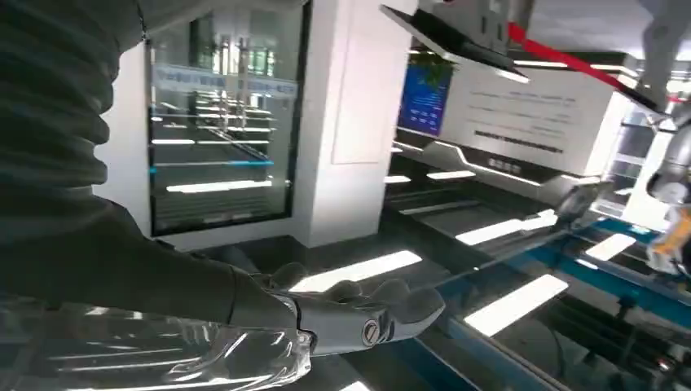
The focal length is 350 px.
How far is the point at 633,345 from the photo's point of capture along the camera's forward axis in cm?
164.3

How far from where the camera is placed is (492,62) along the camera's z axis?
107.4cm

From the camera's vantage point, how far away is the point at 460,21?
102.7 cm
